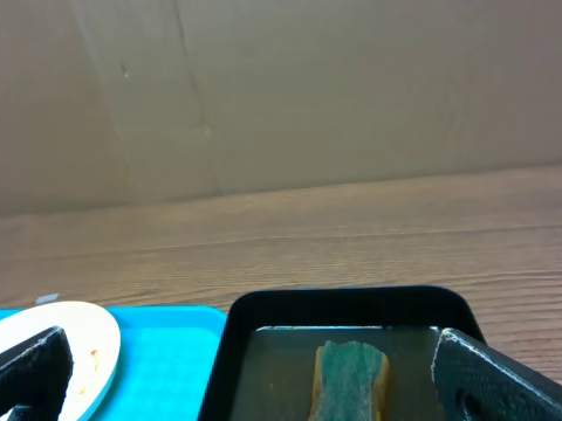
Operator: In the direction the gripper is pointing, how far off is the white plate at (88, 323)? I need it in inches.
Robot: 8.6
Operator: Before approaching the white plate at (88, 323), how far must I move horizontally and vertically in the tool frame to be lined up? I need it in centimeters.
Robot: left by 16.1, down by 18.6
